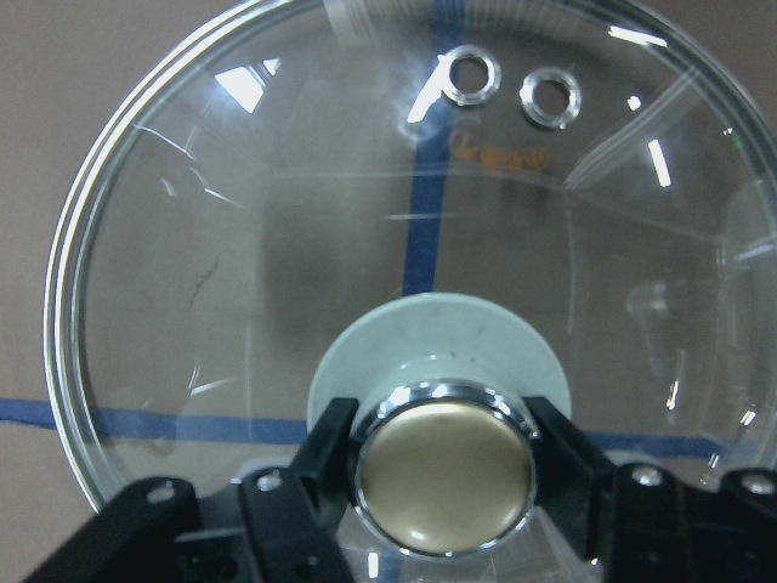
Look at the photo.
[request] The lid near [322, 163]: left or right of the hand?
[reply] Left, judging by the image.
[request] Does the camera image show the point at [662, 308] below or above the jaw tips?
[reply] In the camera image, the point at [662, 308] is above the jaw tips.
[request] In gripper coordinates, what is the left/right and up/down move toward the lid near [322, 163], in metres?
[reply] The gripper should go 0.035 metres to the left and 0.073 metres up.
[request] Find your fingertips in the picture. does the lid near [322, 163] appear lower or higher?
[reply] The lid near [322, 163] is higher in the picture.
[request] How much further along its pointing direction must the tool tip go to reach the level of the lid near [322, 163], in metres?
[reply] Looks like 0.029 metres.
